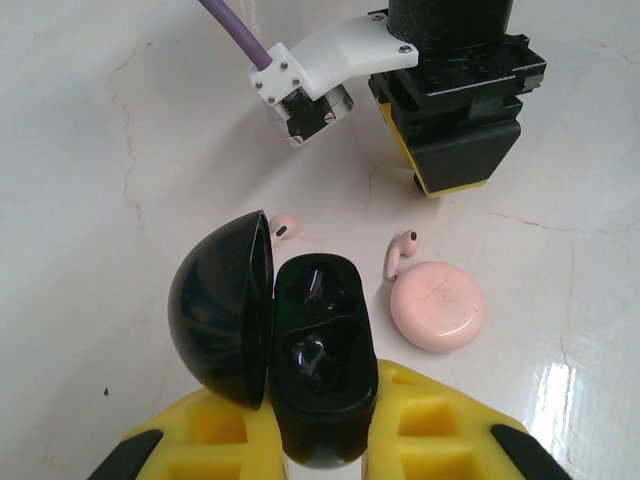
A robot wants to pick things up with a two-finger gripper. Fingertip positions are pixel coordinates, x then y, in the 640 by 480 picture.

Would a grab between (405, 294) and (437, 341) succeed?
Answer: No

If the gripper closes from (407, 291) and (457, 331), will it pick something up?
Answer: No

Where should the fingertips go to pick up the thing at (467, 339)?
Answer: [[379, 273], [493, 351]]

